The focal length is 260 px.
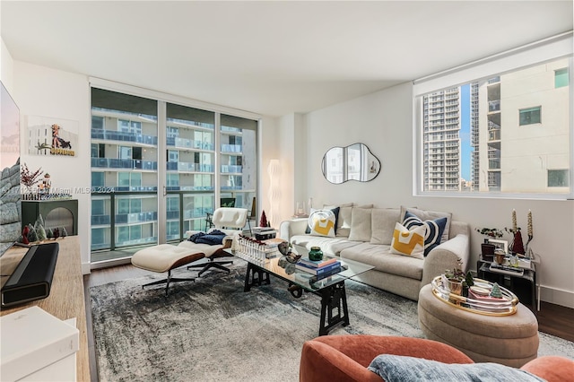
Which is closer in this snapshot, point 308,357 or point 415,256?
point 308,357

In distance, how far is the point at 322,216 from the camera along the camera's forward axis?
3.96m

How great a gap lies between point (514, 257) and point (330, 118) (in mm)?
3315

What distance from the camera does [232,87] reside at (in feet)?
12.8

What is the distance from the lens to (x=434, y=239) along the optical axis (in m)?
2.91

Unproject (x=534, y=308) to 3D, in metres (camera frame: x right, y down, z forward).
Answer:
(2.04, 0.97, 2.18)

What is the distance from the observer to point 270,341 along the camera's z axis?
76.3 inches

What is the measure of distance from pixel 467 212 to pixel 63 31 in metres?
4.65

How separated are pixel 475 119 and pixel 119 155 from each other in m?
4.89

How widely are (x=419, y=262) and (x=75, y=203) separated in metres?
3.90

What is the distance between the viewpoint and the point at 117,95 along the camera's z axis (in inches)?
151

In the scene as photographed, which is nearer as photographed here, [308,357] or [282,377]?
[308,357]

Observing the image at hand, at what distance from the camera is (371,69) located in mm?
3279

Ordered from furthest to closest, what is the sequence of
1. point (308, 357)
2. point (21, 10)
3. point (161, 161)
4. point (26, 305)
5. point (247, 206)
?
1. point (247, 206)
2. point (161, 161)
3. point (21, 10)
4. point (26, 305)
5. point (308, 357)

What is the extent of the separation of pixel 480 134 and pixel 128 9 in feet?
12.8

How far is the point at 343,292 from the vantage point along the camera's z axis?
2170 millimetres

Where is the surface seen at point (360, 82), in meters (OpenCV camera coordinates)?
(1.03, -1.52, 3.71)

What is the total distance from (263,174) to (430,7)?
3868 mm

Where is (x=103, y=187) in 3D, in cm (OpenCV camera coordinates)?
(-264, -5, 380)

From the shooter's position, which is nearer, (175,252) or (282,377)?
(282,377)

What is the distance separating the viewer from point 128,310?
2.40 metres

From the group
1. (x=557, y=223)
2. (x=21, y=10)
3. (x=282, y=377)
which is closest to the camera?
(x=282, y=377)

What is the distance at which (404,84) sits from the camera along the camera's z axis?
3.70 metres
